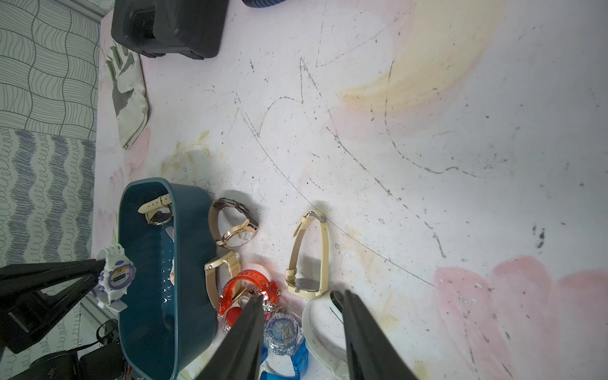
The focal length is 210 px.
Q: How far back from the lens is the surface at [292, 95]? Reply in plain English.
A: The surface at [292, 95] sits 250 millimeters from the camera.
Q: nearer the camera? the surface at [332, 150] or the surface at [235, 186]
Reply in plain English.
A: Looking at the surface at [332, 150] and the surface at [235, 186], what sits nearer the lens is the surface at [332, 150].
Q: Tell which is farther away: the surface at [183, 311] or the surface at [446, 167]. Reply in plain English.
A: Of the surface at [183, 311] and the surface at [446, 167], the camera is farther from the surface at [183, 311].
